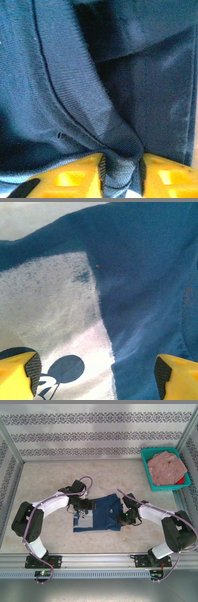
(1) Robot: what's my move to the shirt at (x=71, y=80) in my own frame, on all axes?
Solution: Move 1.0 inches left, 1.8 inches up and 0.2 inches forward.
